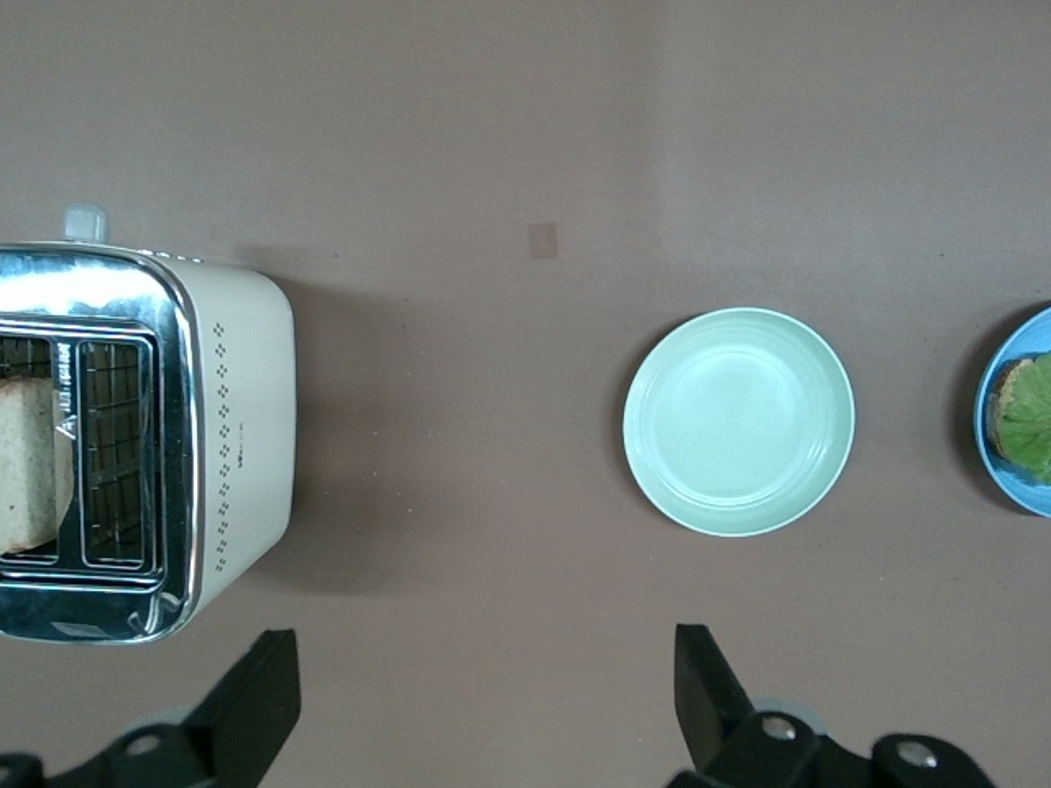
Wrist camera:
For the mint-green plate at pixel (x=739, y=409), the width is 19.8 cm.
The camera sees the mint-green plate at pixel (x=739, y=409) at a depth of 55.6 cm.
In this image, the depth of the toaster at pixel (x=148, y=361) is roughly 37.1 cm.
